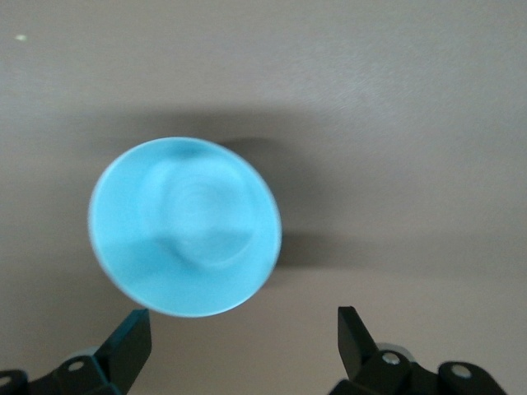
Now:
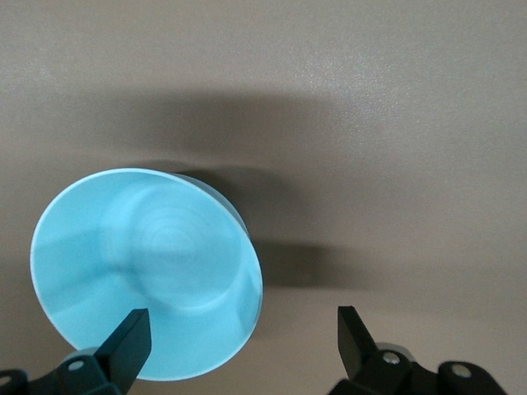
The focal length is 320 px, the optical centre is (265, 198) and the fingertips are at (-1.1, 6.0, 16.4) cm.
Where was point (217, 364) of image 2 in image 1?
[236, 304]
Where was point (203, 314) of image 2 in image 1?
[226, 268]
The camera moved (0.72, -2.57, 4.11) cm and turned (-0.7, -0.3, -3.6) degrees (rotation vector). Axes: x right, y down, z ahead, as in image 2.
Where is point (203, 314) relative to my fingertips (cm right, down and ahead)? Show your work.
Same point in image 1: (226, 268)
Lens distortion: small
Without the rotation = (226, 268) rotated by (0.7, 0.3, 3.6) degrees = (224, 261)
Shift in y = 261 - 314 = -53 px
Pixels from centre = 261 - 198 = 63 px
Depth = (focal length × move down - pixels from centre × move ahead) / shift = (320 × (-2.57) - 63 × 4.11) / (-53) = (-822.4 - 258.93) / (-53) = -1081.33 / (-53) = 20.4 cm
Right of the camera = (x - centre x) × depth / focal length = (203 - 265) × 20.4 / 320 = -4.0 cm
Down from the camera = (y - centre y) × depth / focal length = (314 - 198) × 20.4 / 320 = 7.4 cm
Offset = (right, down, depth) - fingertips = (-4.0, 7.4, 20.4) - (-1.1, 6.0, 16.4) = (-2.9, 1.4, 4.0) cm
Between the fingers? no
